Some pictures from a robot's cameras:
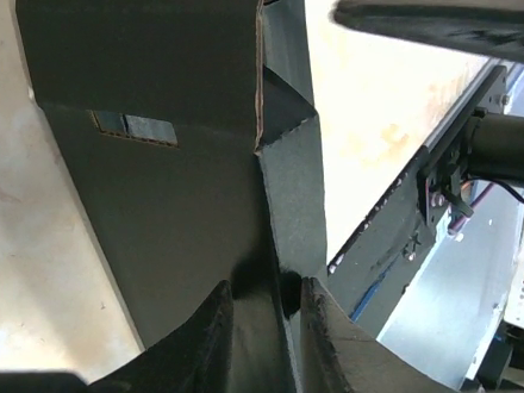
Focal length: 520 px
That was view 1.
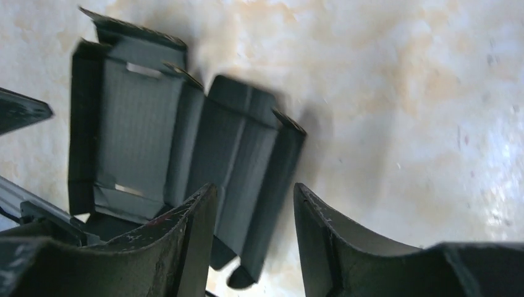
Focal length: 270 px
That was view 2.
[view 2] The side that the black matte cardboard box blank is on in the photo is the left.
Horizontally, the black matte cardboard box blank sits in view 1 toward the left.
